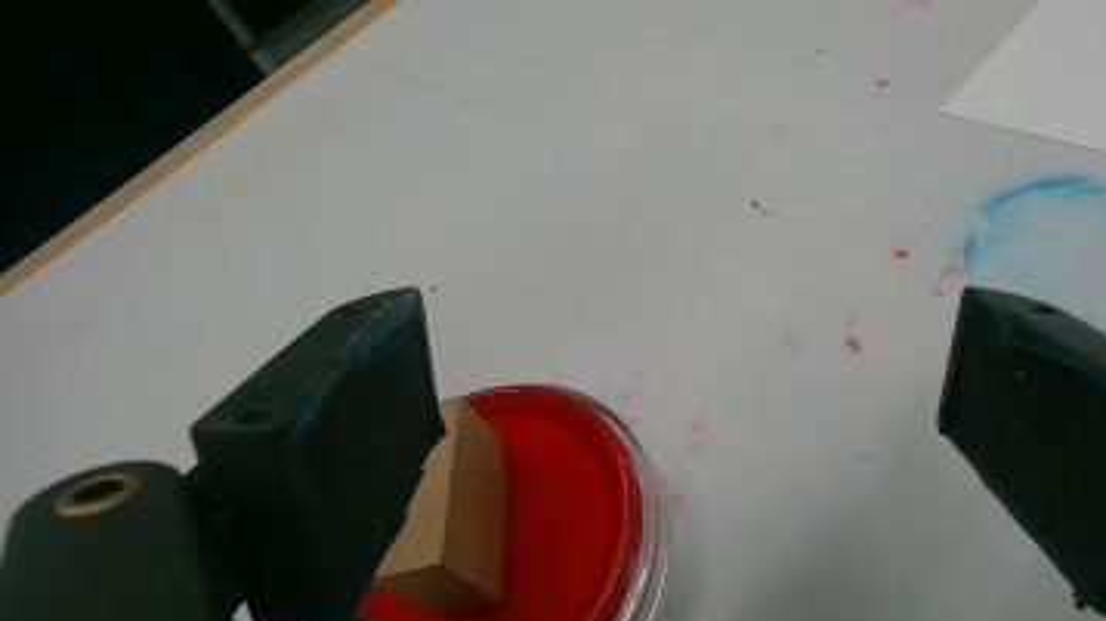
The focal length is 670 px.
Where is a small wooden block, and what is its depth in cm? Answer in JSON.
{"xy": [443, 563], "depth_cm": 11.5}
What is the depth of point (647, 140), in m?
0.229
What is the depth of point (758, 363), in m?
0.162
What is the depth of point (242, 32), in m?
1.361
